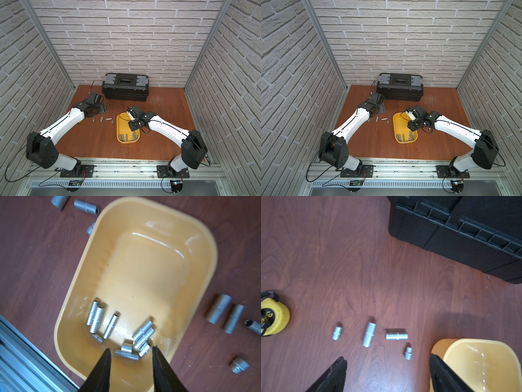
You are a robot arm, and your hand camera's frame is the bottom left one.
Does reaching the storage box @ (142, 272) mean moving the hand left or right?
Easy: right.

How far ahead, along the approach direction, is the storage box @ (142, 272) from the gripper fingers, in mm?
Estimated 134mm.

